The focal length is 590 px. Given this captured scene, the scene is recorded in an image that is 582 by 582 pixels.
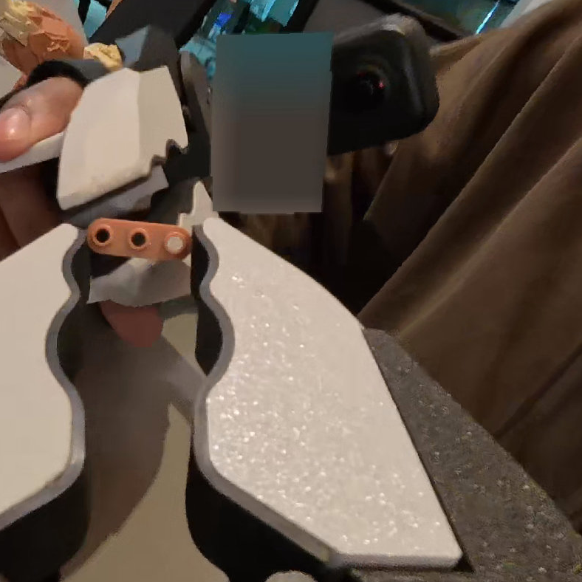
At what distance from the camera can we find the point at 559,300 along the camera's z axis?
12.50 inches

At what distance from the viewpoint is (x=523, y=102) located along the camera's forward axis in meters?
0.368

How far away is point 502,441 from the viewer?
313 mm

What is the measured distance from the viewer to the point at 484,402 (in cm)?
32.4

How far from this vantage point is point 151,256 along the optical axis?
0.415 ft

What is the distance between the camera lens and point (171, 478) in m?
0.252
